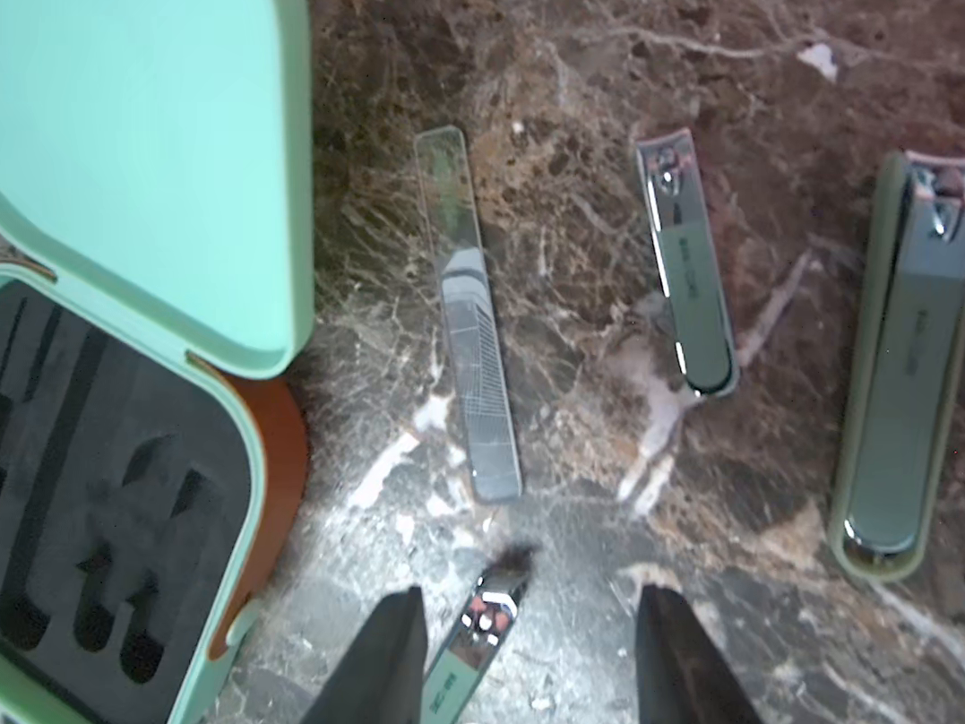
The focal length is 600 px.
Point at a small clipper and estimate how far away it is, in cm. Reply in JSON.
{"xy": [689, 280], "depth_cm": 13.6}
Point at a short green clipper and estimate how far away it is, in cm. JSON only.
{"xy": [474, 640], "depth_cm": 15.0}
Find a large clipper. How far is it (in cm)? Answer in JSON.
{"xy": [909, 362], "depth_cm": 12.5}
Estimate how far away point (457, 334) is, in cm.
15.5
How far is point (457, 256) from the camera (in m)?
0.154
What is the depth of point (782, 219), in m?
0.139
